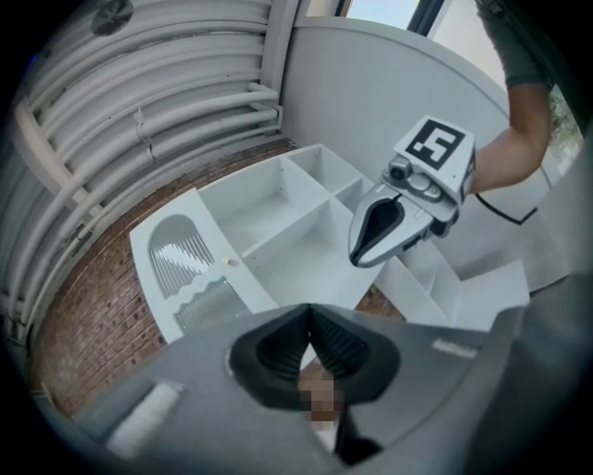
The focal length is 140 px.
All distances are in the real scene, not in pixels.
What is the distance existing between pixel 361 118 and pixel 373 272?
37.04 inches

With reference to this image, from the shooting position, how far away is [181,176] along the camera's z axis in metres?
0.820

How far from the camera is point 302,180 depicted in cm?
60.5

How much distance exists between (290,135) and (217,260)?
142.6 centimetres

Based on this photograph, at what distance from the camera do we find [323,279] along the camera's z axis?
2.095 ft

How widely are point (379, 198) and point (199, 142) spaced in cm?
121.4

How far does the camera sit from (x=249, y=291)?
0.325 metres

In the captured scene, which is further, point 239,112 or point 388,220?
point 239,112

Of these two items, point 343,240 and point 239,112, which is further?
point 239,112

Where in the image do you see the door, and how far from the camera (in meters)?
[190,270], 0.324 meters

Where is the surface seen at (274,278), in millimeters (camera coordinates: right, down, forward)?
(-111, 189, 598)

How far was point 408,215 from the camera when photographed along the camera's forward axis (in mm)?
135

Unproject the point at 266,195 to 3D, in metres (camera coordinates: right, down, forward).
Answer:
(-0.189, -0.231, 0.762)

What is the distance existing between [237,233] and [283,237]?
0.291 meters

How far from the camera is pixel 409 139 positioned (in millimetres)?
118

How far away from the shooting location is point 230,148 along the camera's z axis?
104.7 centimetres

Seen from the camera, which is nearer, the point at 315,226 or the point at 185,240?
the point at 185,240

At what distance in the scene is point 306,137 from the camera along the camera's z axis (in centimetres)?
112.8
